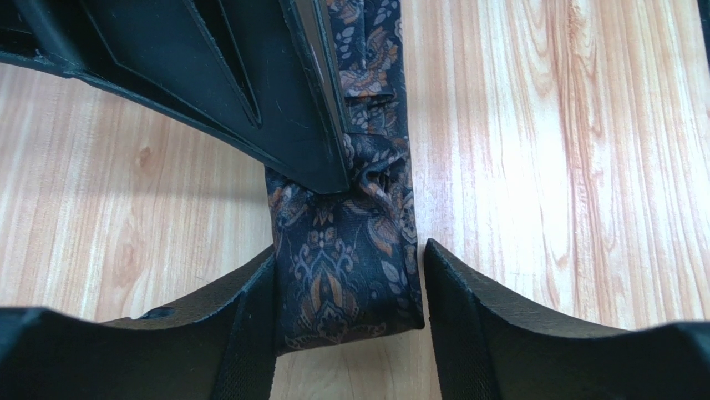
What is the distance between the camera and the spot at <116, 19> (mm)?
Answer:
About 89 mm
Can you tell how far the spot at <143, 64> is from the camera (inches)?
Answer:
About 3.8 in
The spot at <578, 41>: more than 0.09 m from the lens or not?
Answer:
Yes
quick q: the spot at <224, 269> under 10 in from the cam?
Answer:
Yes
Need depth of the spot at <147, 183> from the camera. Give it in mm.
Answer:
About 163 mm
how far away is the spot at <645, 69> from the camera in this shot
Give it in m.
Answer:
About 0.165 m
